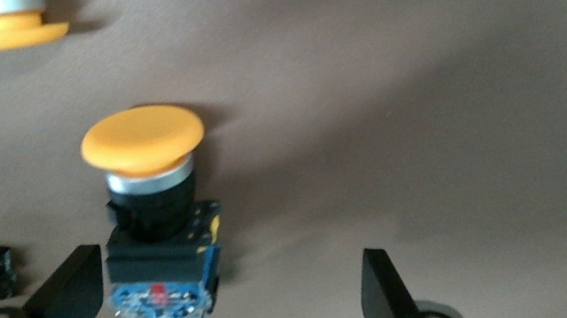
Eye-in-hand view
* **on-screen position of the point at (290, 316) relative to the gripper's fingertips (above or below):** Below.
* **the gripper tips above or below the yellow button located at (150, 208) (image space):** Below.
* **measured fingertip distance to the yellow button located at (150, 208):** 4.0cm.
